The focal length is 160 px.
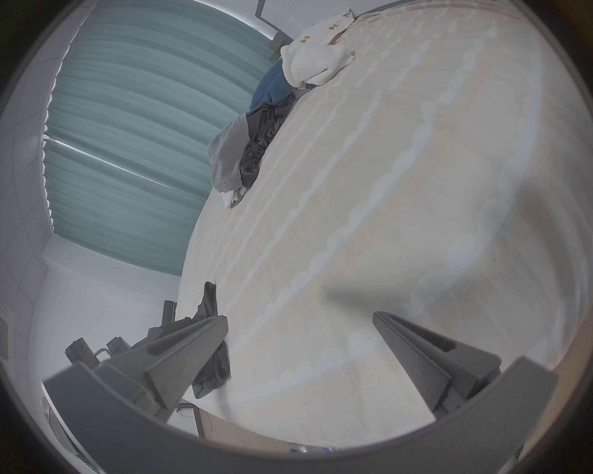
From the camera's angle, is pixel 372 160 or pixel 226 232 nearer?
pixel 372 160

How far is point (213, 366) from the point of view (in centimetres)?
23.2

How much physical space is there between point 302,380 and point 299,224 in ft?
0.515

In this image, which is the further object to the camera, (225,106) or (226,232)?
(225,106)

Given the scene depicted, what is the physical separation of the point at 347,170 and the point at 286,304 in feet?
0.492

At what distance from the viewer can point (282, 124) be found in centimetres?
36.1

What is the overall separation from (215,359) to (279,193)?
1.044 feet

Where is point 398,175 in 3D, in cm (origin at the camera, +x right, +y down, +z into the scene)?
(8.0, -4.8, 10.7)

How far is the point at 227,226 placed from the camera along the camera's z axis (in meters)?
0.425

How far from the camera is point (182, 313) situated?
2.377 ft

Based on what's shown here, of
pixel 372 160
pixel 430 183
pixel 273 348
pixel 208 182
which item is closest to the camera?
pixel 430 183

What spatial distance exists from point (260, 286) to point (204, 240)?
1.995 ft

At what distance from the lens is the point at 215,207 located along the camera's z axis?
0.714 metres

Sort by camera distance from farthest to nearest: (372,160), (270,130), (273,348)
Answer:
(270,130) → (273,348) → (372,160)

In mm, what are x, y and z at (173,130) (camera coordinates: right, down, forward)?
(-1106, -968, 1051)

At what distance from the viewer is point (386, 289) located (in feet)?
0.304

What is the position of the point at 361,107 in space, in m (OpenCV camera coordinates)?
(0.082, -0.161, 0.157)

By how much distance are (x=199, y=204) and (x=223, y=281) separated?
172.6 cm

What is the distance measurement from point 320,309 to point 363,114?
0.705ft

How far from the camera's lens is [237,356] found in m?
0.200

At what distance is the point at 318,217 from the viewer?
16.3cm

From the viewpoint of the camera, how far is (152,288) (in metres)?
1.897

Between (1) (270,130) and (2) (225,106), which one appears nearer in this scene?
(1) (270,130)
